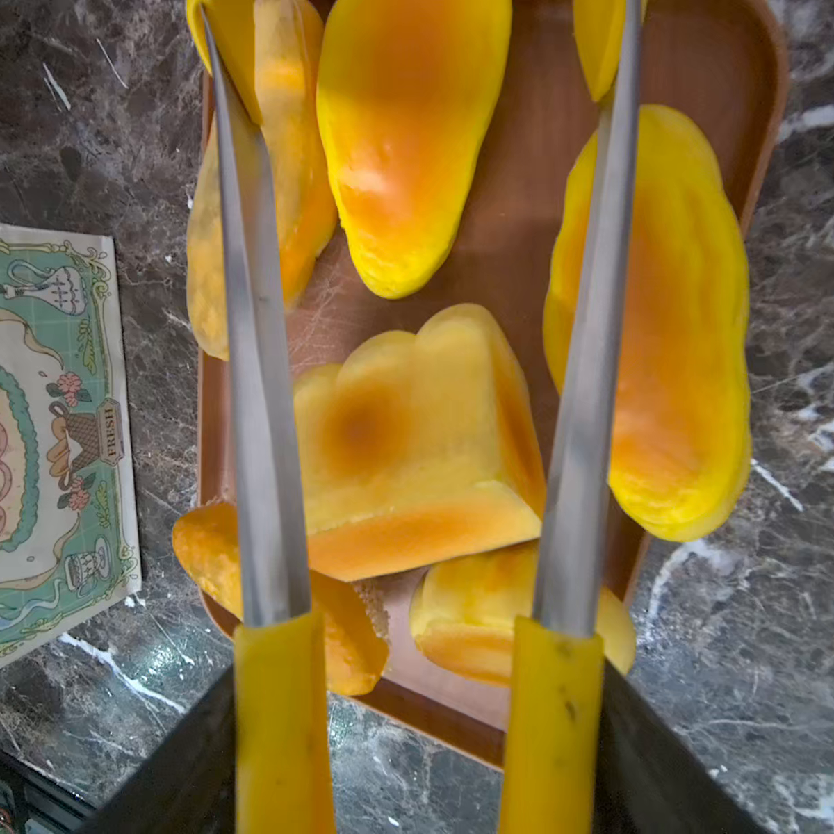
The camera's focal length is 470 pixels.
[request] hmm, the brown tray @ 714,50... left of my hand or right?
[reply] Right
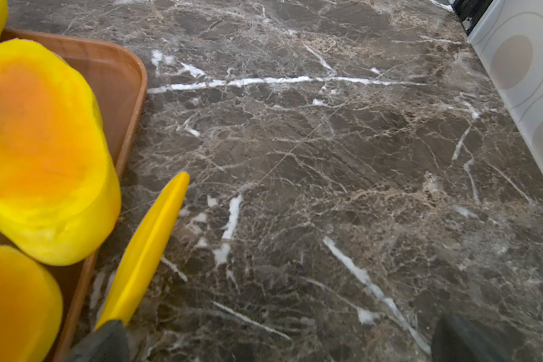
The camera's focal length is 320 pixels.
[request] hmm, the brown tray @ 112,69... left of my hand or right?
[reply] Left
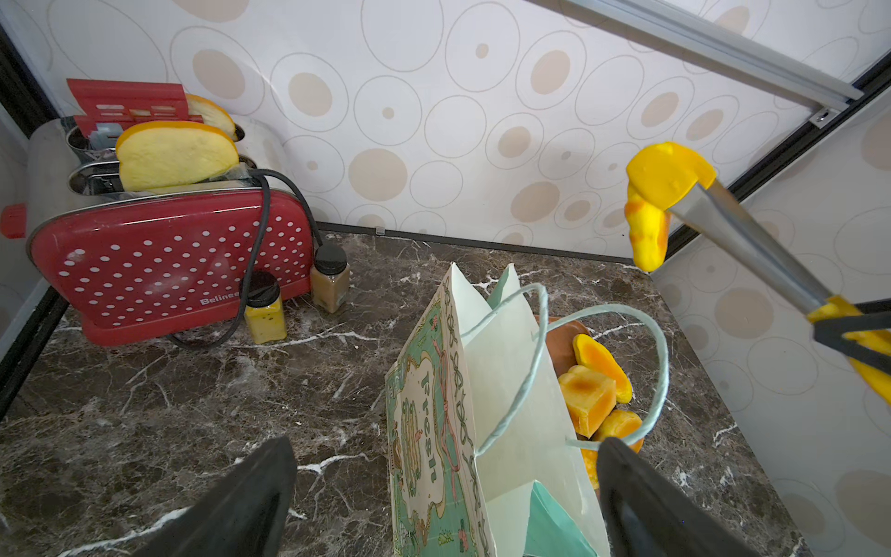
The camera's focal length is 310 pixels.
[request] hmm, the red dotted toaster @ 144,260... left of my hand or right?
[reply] Left
